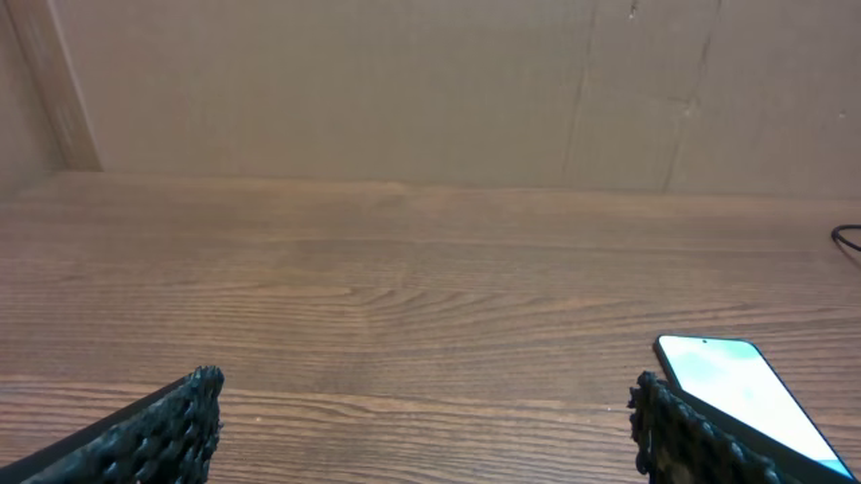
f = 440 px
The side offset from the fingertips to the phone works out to 8.3 in to the right.
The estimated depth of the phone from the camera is 12.5 in.
